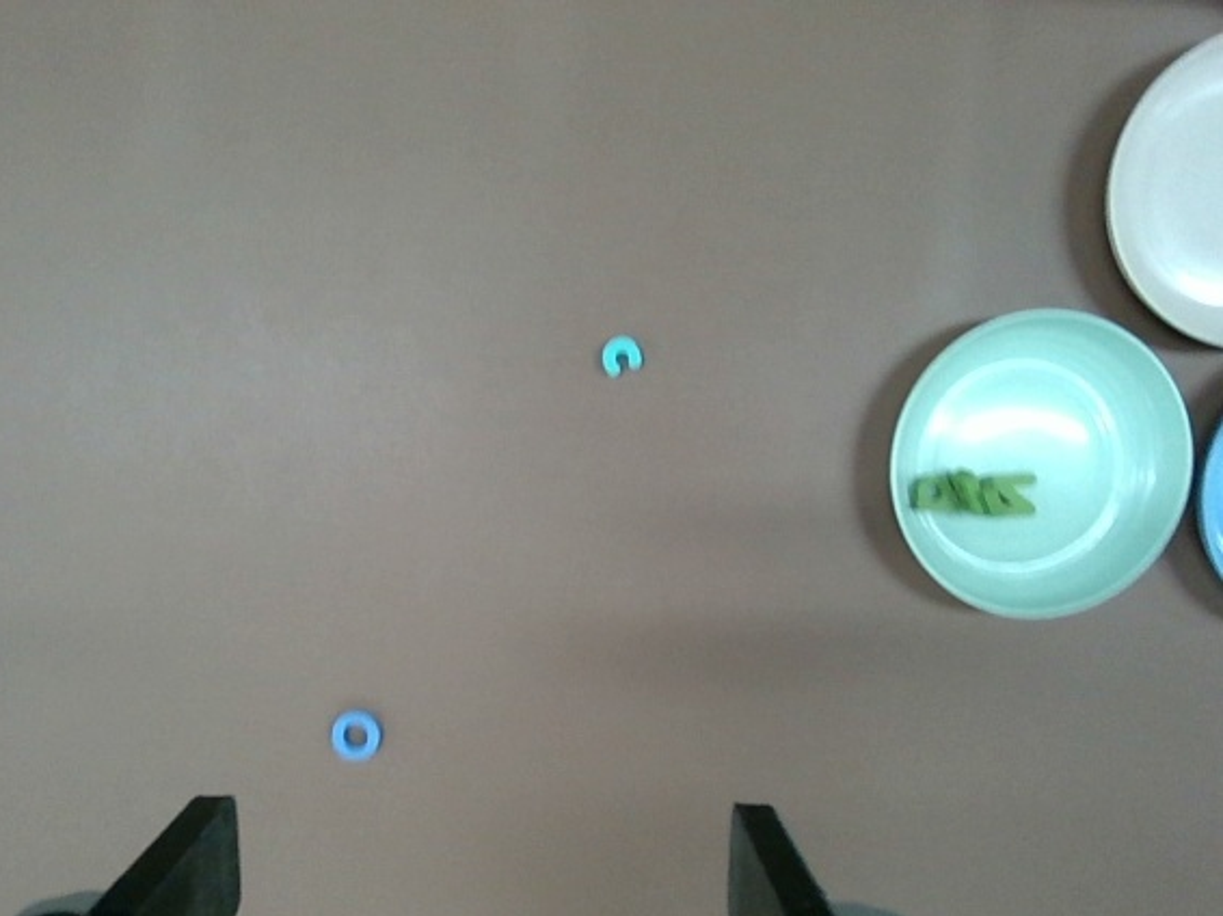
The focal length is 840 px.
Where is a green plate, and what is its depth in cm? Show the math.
Pixel: (1046, 394)
Edge pixels: (1041, 310), (1041, 616)
Size in pixels = 616 − 310 = 306 px
True size ≈ 20.0 cm
Depth = focal length × true size ÷ size in pixels = 840 × 20.0 ÷ 306 = 54.9 cm
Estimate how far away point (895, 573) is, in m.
0.57
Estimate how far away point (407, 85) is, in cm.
53.5
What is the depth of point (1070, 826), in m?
0.59
